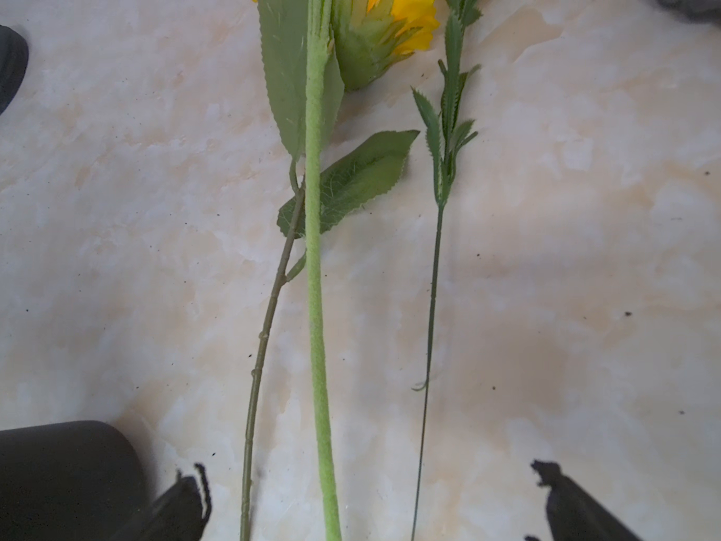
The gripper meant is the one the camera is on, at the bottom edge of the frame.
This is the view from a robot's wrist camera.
gripper-frame offset to the thick green stem near (319, 40) in centimeters? Digits only. Count left and down and forward as positive.
Answer:
(2.7, -11.7, 13.7)
